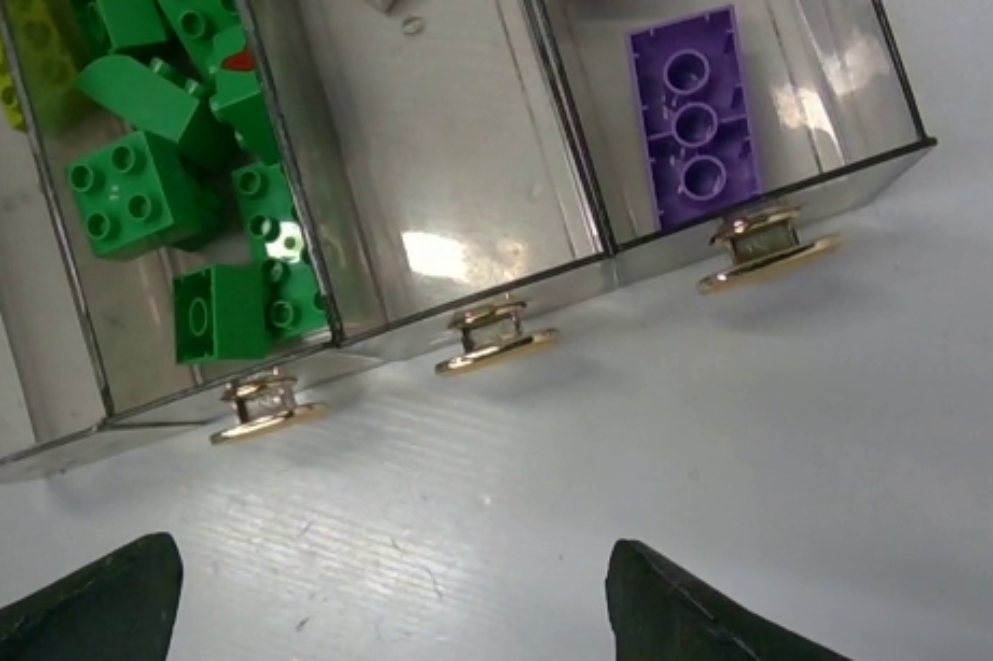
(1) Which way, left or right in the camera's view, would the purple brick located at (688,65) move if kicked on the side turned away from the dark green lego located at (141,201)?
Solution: left
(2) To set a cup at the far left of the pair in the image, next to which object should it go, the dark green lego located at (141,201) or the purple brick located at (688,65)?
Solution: the dark green lego
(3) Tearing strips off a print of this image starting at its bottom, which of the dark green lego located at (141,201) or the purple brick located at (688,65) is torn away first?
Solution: the dark green lego
